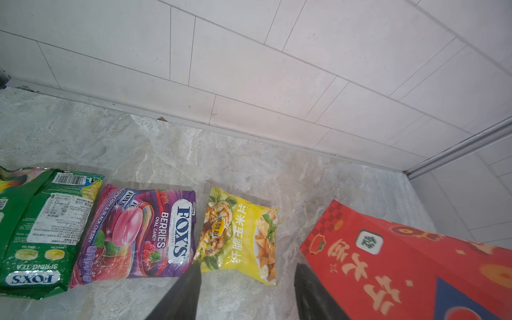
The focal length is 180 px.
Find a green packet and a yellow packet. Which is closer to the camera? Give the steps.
Green packet: pixel (41, 227), depth ≈ 22.5 cm
Yellow packet: pixel (240, 235), depth ≈ 30.2 cm
Compare the depths: 22.5 < 30.2
Closer to the camera: green packet
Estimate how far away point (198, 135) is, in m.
0.42
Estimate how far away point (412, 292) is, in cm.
18.1
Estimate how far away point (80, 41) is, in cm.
31.5
